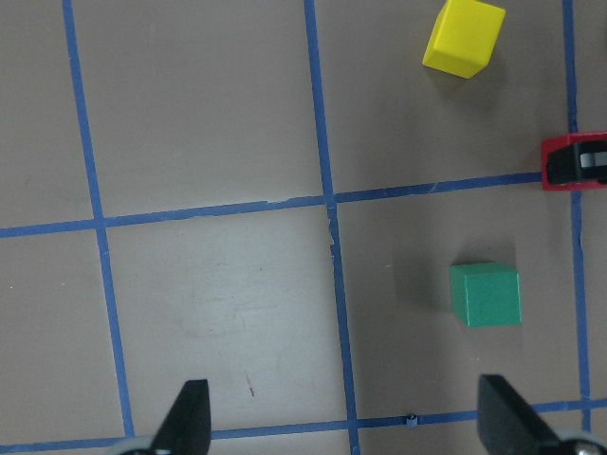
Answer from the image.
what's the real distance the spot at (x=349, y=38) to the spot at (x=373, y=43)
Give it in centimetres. distance from the spot at (x=349, y=38) to the spot at (x=373, y=43) is roughly 2.4 cm
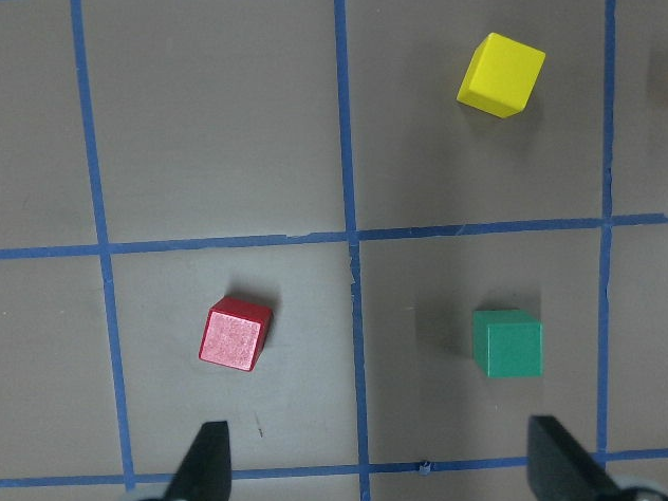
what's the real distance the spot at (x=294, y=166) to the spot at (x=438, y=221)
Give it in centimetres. distance from the spot at (x=294, y=166) to the spot at (x=438, y=221) is roughly 14.7 cm
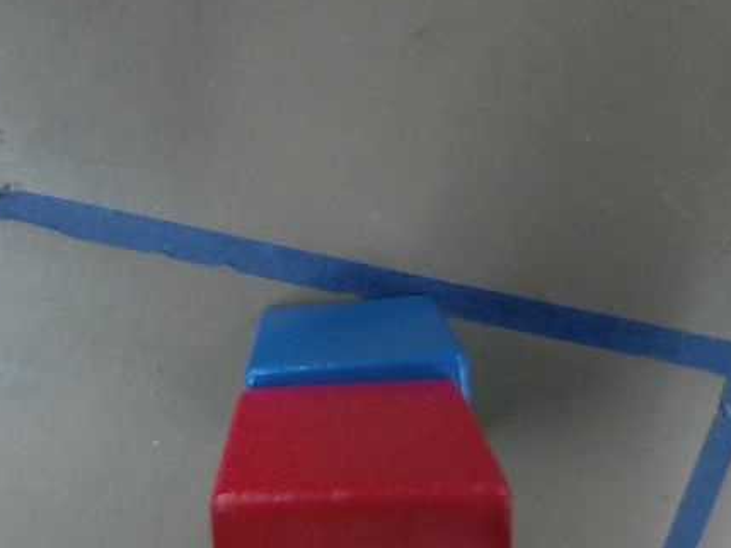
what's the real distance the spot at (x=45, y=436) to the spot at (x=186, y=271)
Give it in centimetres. distance from the spot at (x=45, y=436) to the spot at (x=186, y=271) is roughly 6.6 cm
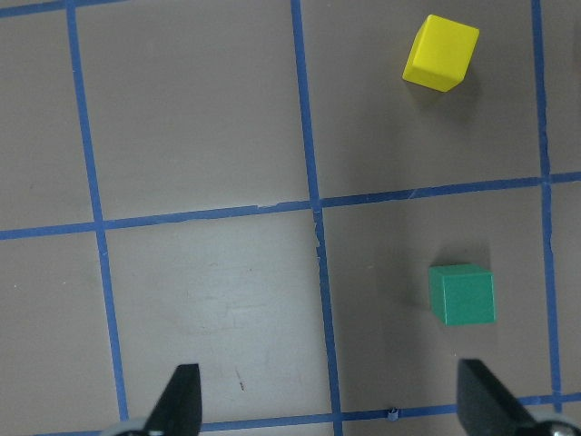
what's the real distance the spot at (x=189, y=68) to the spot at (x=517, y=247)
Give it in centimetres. distance from the spot at (x=189, y=68) to the spot at (x=517, y=247) is roughly 40.0 cm
